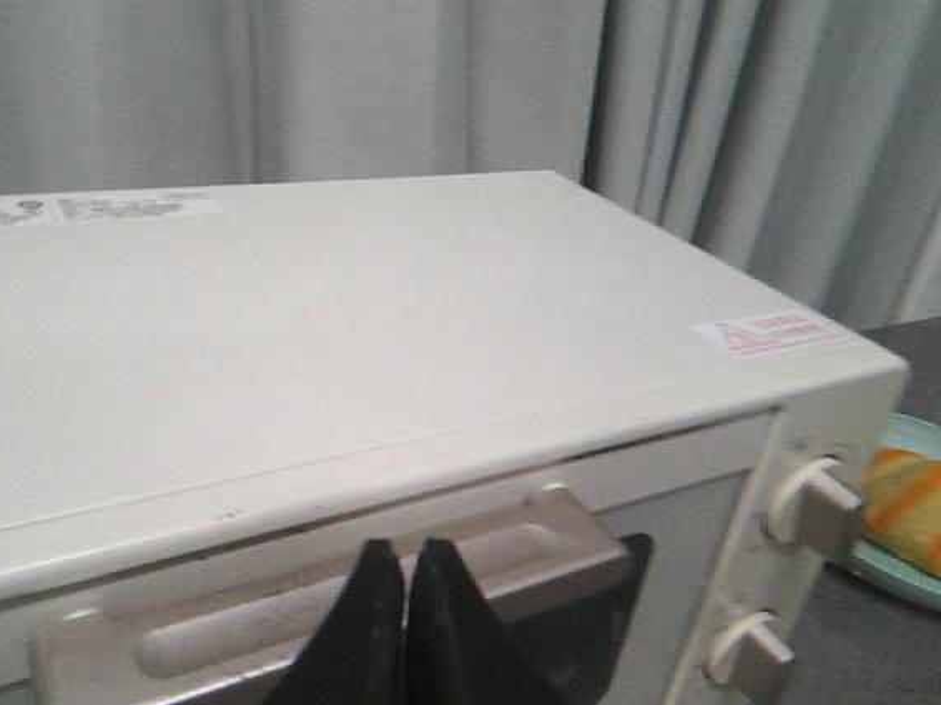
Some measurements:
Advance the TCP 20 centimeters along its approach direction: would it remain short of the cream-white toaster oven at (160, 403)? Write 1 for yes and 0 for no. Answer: 0
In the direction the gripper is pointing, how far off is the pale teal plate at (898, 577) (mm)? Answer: 286 millimeters.
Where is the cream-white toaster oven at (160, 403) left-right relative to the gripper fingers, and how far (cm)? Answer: Left: 6 centimeters.
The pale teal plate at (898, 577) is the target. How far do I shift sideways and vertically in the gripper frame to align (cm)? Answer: Right: 27 centimeters, down: 20 centimeters.
